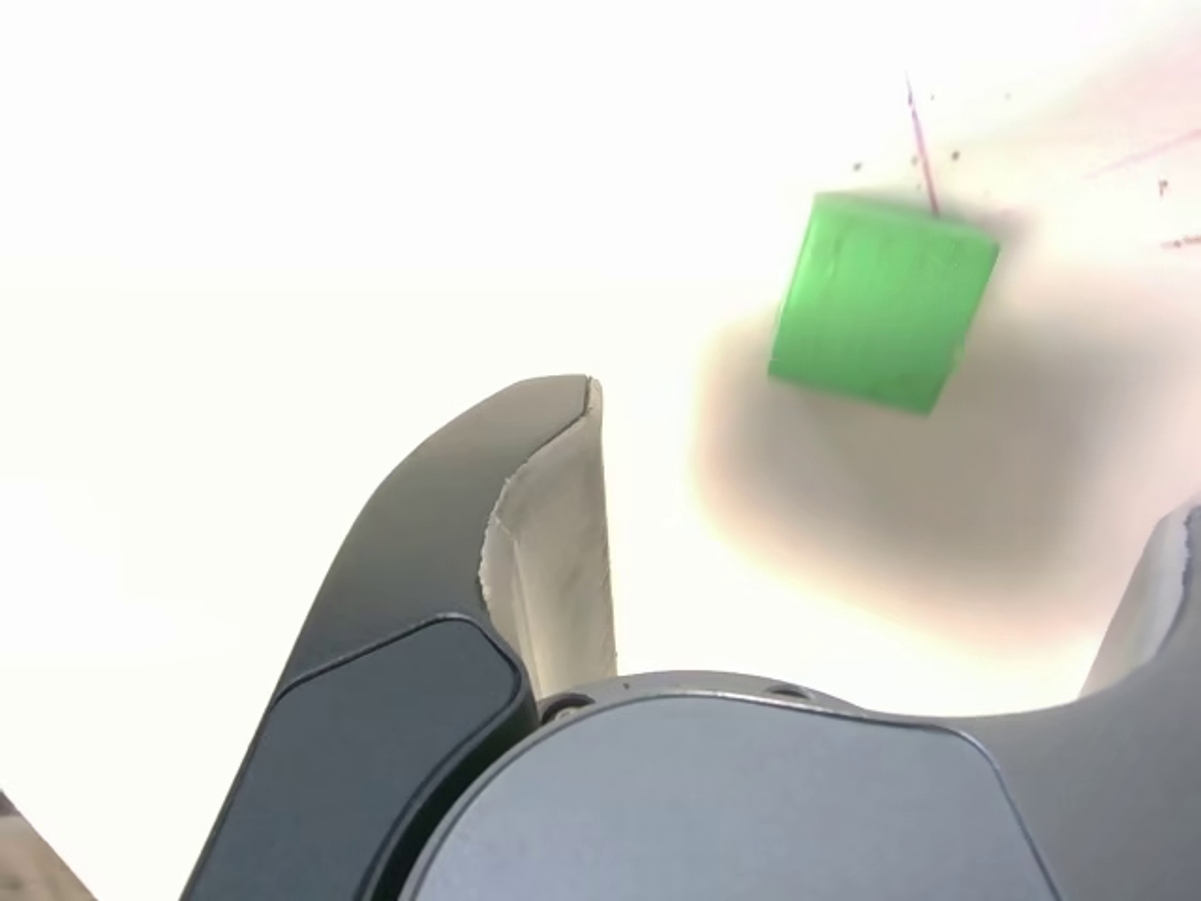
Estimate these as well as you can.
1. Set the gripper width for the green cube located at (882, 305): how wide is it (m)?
~0.039 metres
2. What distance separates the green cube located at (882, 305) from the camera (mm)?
~162 millimetres
